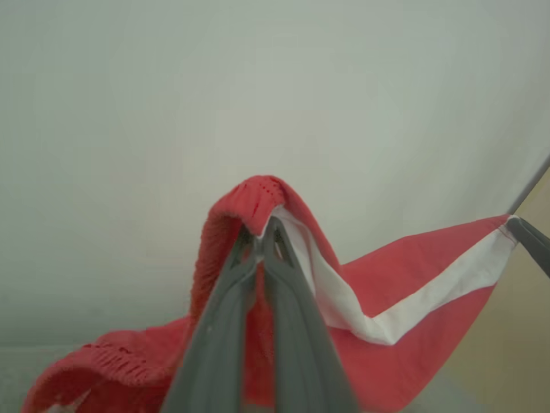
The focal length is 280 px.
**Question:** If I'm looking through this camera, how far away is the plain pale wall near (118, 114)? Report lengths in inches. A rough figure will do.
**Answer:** The depth is 10 in.

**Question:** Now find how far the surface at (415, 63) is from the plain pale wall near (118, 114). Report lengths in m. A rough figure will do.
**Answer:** It comes to 0.42 m.

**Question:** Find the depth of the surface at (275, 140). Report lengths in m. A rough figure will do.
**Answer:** About 0.36 m from the camera.

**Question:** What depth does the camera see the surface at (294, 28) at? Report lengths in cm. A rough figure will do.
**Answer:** It's about 31 cm away.

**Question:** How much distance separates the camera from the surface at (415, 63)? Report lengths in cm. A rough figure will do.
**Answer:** Roughly 43 cm.

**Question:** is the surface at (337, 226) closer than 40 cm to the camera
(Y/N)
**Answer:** N

